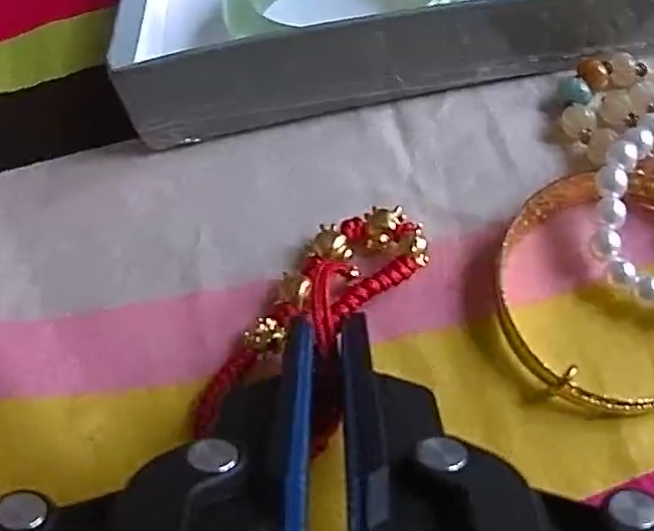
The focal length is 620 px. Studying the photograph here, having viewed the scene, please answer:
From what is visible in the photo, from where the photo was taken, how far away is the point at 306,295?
14.0 centimetres

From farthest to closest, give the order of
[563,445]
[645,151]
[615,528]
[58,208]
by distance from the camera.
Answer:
1. [58,208]
2. [645,151]
3. [563,445]
4. [615,528]

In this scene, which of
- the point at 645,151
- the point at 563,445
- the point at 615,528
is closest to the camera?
the point at 615,528

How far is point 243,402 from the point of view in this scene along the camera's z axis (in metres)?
0.099

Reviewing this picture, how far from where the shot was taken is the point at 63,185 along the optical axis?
0.177 meters

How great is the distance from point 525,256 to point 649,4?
8.7 cm

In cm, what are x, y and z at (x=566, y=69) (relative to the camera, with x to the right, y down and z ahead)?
(7.3, -5.8, 17.0)

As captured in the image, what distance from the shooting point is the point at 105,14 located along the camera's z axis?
231 mm

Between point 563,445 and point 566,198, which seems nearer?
point 563,445

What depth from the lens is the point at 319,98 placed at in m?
0.169

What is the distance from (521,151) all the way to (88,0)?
0.650ft

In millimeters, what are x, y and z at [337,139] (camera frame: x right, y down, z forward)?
(3, -35, 171)

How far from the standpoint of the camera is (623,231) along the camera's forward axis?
0.460 ft

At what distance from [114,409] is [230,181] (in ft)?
0.228

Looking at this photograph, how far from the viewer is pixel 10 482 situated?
0.128 m

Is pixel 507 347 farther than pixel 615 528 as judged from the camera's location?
Yes

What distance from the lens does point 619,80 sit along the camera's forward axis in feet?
0.522

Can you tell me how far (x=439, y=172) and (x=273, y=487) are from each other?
10.2cm

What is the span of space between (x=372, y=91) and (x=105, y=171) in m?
0.083

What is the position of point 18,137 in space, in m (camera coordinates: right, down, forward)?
(-0.108, -0.042, 0.195)

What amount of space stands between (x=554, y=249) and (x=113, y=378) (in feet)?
0.358

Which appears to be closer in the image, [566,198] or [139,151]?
[566,198]

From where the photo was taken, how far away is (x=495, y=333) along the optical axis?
13.2 centimetres
